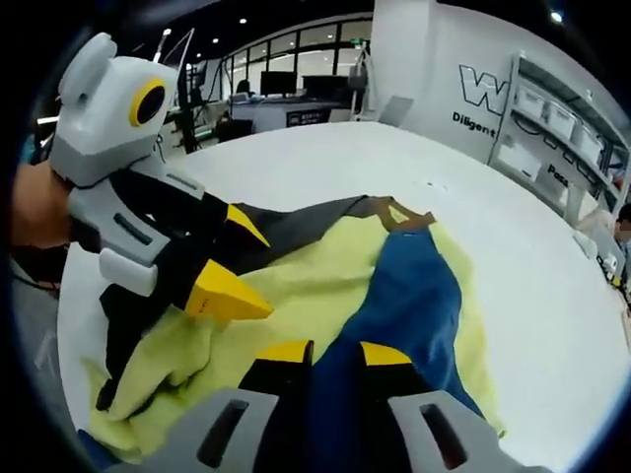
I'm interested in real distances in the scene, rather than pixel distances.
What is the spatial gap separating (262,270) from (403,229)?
0.135m

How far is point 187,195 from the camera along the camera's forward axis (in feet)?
0.380

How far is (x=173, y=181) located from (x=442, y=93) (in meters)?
2.626

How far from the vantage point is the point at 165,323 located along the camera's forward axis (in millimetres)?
101

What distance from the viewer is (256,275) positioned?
141 mm

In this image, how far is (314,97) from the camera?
6.880 ft

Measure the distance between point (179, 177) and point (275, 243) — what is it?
9.4cm

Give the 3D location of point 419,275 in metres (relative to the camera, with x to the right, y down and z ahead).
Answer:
(0.065, 0.020, 0.135)

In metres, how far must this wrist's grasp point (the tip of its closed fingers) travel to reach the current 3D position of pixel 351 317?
0.011

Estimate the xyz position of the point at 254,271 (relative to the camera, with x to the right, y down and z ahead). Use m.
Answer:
(-0.052, 0.018, 0.144)

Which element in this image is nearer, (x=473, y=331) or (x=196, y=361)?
(x=196, y=361)

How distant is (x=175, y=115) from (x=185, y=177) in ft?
1.599

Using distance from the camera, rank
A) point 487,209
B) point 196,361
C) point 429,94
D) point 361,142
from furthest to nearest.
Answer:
point 429,94 → point 361,142 → point 487,209 → point 196,361

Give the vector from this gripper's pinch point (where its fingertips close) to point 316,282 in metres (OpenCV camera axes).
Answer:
(-0.018, -0.030, 0.019)

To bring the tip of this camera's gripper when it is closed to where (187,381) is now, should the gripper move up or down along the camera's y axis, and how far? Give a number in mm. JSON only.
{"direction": "down", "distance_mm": 27}

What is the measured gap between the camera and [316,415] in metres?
0.077

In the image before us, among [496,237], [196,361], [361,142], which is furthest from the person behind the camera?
[361,142]

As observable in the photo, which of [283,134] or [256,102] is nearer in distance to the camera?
[283,134]

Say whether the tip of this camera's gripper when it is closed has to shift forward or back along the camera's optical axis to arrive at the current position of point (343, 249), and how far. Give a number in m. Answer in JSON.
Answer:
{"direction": "forward", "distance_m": 0.052}

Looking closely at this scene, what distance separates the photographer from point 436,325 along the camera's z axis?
0.101m

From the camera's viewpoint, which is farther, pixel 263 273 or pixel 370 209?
pixel 370 209

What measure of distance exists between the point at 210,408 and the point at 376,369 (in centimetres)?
6.7

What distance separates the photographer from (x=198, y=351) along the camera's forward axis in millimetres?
99

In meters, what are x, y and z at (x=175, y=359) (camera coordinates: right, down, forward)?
(-0.092, 0.069, 0.088)

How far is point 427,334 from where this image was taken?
10.0 centimetres

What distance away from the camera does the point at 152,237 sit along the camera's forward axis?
7.5 centimetres

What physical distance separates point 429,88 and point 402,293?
2.621 m
